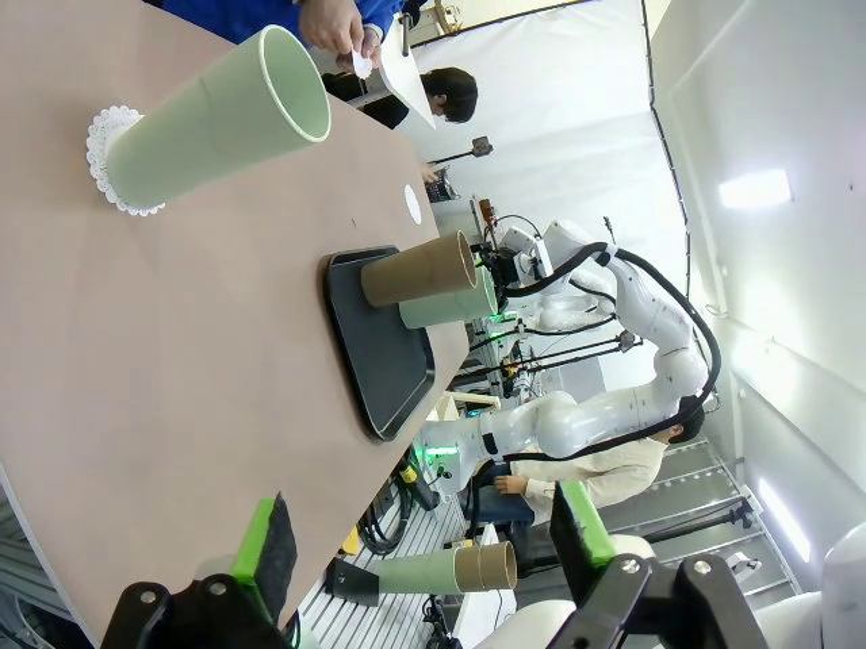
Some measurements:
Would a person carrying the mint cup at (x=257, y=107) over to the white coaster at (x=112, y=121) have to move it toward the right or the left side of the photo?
Left
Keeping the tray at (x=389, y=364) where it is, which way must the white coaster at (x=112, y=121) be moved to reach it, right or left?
Right
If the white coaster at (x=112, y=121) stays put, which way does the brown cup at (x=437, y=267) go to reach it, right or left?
Left
